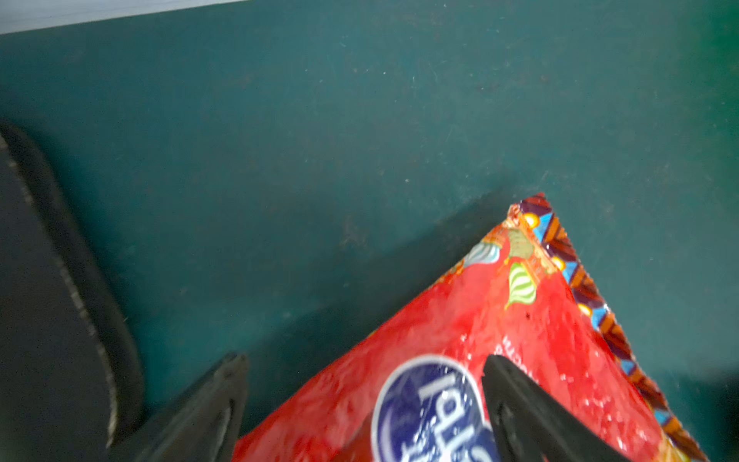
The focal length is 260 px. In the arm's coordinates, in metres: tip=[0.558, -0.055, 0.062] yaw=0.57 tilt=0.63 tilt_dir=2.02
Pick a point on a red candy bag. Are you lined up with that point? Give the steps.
Red candy bag: pixel (393, 405)
Spot straight below the gripper: (361, 347)
Offset right in the image ≈ 0.012 m
Offset up in the image ≈ -0.016 m
Image right, in the arm's axes = (cos(yaw), sin(yaw)) = (cos(0.57), sin(0.57)) = (0.842, 0.540)
Image up, in the arm's axes = (-sin(yaw), cos(yaw)) = (-0.540, 0.842)
Move = offset right × image right + offset up × image up = 0.012 × (0.842, 0.540) + (-0.016) × (-0.540, 0.842) = (0.019, -0.007) m
Goal = tip + move = (0.558, -0.055) + (0.019, -0.007) = (0.577, -0.062) m
Length of the move = √(0.019² + (-0.007)²) = 0.02025 m
Lined up (within 0.02 m)? 0.02025 ≥ 0.02, so no
